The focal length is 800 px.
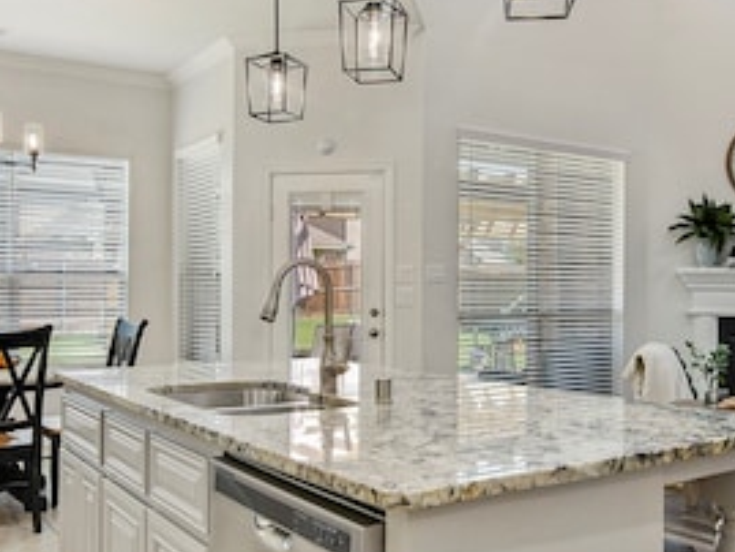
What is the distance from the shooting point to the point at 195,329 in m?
6.48

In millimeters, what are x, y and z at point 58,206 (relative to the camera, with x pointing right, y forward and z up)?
(-2392, 6197, 531)

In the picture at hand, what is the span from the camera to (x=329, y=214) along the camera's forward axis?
5.60 meters

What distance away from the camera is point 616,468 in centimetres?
144

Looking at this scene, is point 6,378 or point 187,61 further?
point 187,61

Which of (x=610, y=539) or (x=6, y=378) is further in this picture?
(x=6, y=378)

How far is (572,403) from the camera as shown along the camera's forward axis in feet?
7.05

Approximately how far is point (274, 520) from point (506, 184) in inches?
192

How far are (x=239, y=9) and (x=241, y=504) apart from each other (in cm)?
406

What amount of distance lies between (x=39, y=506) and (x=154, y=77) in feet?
12.3

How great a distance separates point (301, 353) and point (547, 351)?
2.07 metres

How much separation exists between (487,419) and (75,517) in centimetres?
170

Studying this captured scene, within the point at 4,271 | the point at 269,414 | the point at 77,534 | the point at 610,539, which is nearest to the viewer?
the point at 610,539

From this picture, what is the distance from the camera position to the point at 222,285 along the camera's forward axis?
5.76m

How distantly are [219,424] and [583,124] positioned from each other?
213 inches

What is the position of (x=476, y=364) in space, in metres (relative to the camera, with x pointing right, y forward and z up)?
(0.81, 5.92, -0.67)

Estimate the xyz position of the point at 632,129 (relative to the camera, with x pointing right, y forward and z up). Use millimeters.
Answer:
(2271, 6871, 1242)

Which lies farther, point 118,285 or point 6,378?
point 118,285

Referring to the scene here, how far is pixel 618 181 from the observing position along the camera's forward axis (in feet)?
22.4

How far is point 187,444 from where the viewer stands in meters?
1.95

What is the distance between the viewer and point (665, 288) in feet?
22.5

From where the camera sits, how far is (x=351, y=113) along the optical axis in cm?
553

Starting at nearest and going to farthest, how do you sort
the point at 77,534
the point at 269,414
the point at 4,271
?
1. the point at 269,414
2. the point at 77,534
3. the point at 4,271
